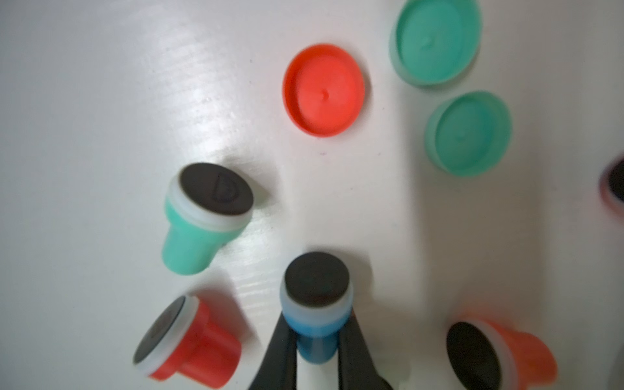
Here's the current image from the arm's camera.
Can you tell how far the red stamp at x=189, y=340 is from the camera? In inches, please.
3.2 inches, roughly.
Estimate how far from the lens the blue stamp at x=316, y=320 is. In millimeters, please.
71 millimeters or so.
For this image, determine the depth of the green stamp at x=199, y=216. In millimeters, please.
Close to 63 millimeters.
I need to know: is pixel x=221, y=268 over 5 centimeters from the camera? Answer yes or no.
Yes
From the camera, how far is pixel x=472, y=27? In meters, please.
I'd estimate 0.070 meters.
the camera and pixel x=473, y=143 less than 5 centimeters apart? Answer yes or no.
No
